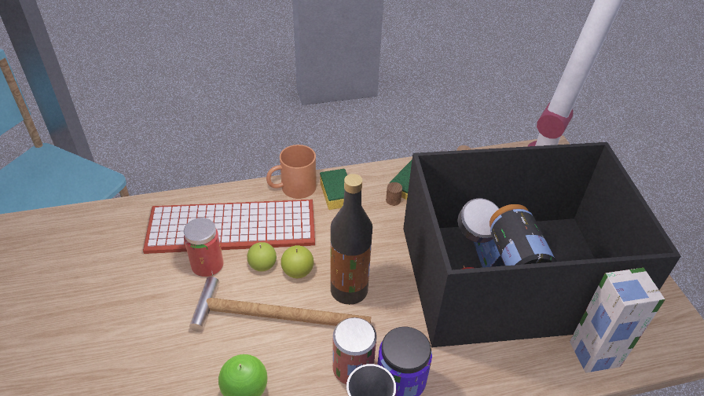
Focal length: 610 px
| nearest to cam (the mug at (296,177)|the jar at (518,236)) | jar |
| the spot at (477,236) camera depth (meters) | 1.173 |
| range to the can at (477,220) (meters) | 1.182 |
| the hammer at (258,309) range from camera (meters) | 1.150 |
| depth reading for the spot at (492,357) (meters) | 1.117 |
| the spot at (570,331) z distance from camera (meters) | 1.146 |
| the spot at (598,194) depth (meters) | 1.257 |
